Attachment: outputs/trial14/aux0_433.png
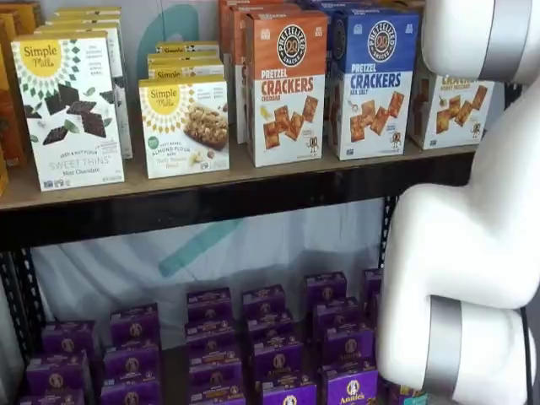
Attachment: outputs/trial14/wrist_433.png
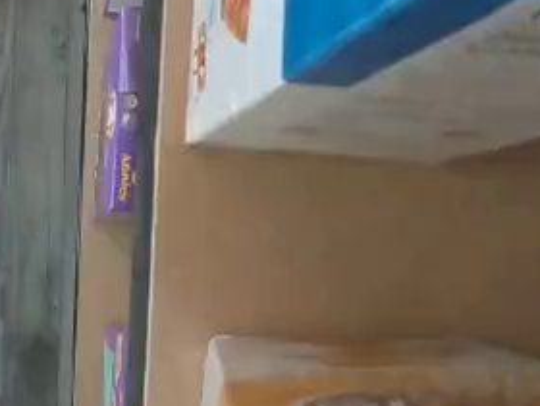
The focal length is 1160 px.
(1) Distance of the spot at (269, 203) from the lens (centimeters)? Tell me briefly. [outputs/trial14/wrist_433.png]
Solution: Somewhere near 33.0 centimetres.
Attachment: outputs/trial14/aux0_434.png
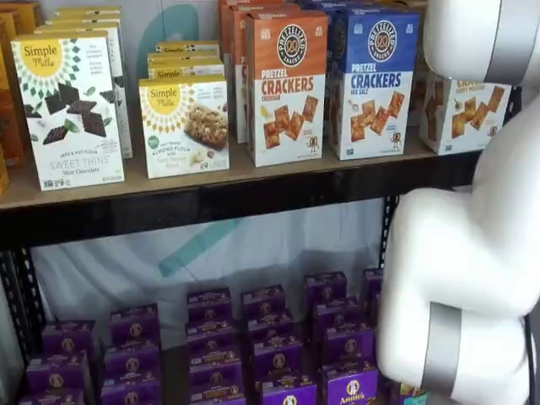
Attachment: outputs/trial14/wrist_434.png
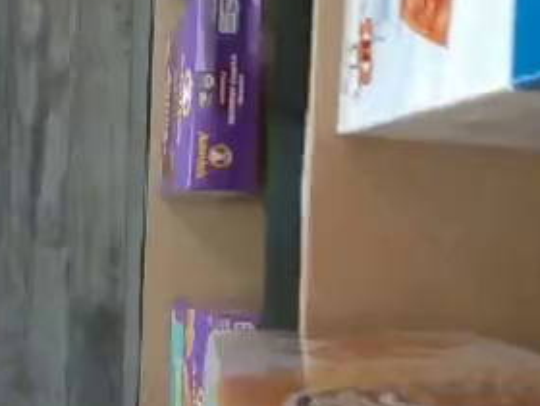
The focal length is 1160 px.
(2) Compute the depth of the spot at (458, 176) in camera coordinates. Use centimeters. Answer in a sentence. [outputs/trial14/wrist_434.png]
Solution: That's 34.6 centimetres.
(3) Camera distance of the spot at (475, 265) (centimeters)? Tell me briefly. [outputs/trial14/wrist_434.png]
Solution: 34.7 centimetres.
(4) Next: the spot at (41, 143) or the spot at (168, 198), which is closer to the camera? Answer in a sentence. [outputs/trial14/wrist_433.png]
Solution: Pretty sure it's the spot at (168, 198).
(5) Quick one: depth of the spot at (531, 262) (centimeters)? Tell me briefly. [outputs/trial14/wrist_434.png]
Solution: 35.0 centimetres from the camera.
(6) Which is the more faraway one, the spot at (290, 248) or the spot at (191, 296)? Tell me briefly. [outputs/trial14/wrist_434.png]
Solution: Farther: the spot at (191, 296)
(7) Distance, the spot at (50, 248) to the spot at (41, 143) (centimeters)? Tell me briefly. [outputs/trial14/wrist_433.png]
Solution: Straight line: 9.3 centimetres.
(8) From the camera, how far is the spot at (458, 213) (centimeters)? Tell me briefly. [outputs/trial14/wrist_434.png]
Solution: Estimated at 34.6 centimetres.
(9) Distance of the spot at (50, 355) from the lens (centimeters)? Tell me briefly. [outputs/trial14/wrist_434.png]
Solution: Looks like 103.4 centimetres.
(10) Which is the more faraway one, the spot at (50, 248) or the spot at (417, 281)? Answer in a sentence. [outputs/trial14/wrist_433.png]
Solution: The spot at (50, 248) is farther.
